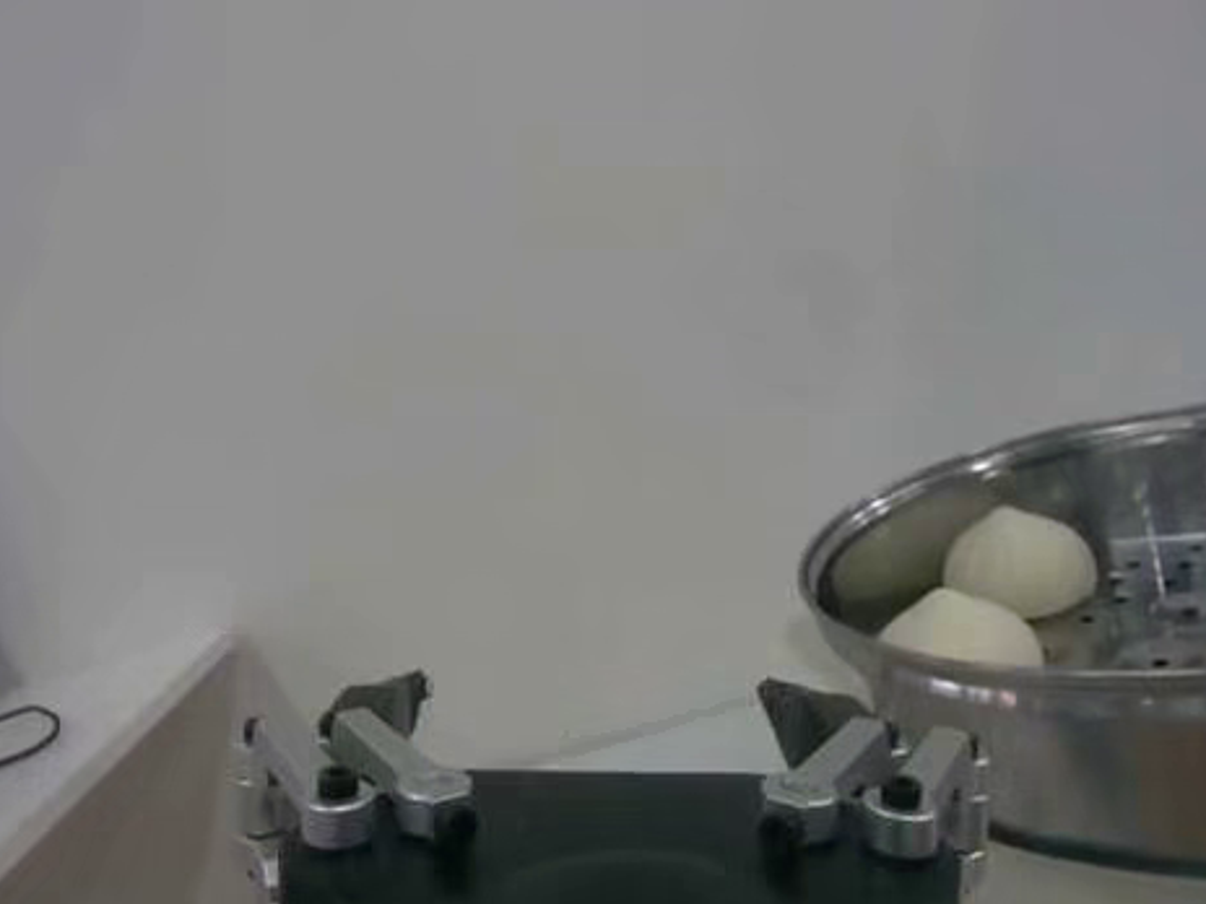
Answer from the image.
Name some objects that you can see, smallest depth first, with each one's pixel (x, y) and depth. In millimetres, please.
1. white steamed bun: [947, 624], 396 mm
2. white steamed bun: [1030, 565], 460 mm

